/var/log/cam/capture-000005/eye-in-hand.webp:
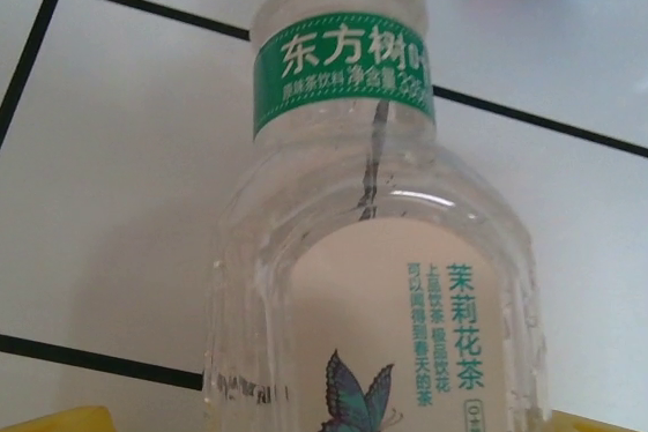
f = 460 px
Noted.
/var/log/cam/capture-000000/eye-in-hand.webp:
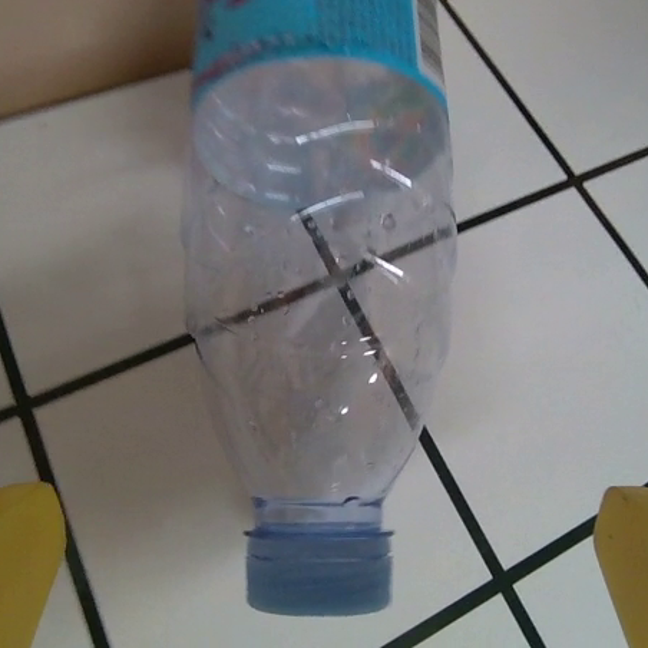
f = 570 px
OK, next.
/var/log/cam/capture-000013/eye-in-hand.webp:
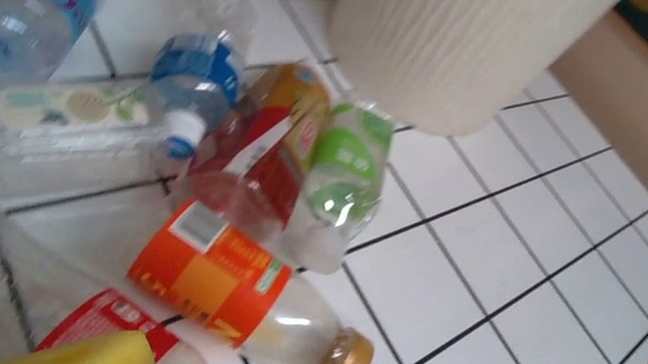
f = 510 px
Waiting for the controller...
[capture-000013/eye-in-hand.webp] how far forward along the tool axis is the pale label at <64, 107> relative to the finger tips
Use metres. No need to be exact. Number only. 0.21
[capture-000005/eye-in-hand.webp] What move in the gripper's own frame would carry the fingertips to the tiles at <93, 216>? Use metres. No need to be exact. left 0.06, then up 0.03, then forward 0.04
